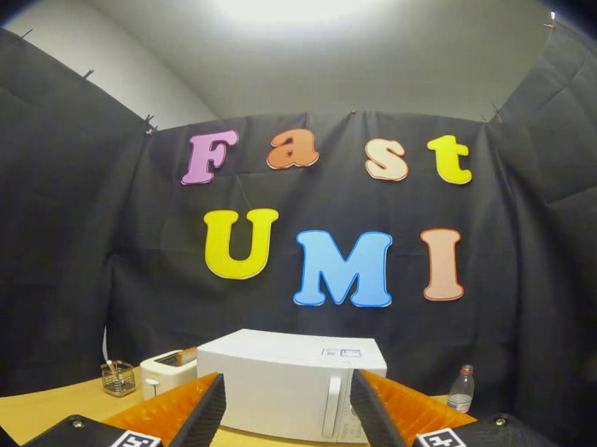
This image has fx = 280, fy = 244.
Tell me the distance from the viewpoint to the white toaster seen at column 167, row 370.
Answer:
0.502 m
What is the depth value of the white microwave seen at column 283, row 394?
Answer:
0.447 m
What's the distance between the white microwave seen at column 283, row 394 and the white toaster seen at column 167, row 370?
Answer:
0.280 m
